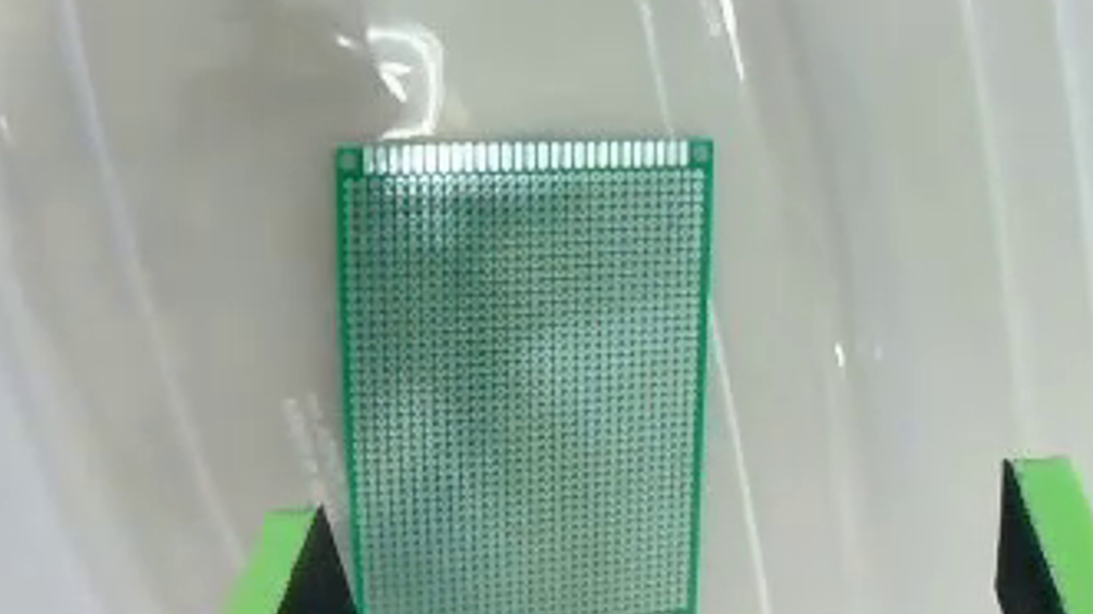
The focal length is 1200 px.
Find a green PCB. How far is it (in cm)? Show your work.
Location: (520, 272)
Edges: (345, 402), (705, 402)
Size in the image = 705 - 345 = 360 px
Actual size ≈ 8.1 cm
Distance from the camera = focal length × actual size / size in the image = 1200 × 8.1 / 360 = 27.0 cm
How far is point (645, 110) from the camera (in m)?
0.256
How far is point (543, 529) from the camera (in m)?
0.265
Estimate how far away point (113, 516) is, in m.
0.237
